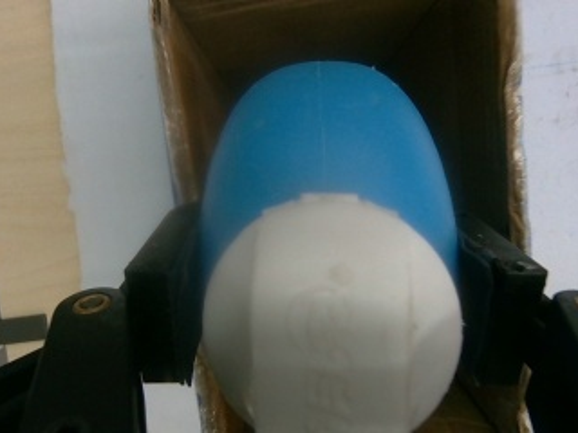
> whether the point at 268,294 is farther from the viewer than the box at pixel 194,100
no
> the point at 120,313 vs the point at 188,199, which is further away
the point at 188,199
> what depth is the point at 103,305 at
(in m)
approx. 0.069 meters
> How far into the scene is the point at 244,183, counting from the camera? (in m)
approx. 0.077 meters
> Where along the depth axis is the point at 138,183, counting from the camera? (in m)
approx. 0.282 meters
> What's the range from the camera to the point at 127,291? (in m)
approx. 0.071 meters
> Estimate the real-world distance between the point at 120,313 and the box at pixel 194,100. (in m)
approx. 0.081 meters
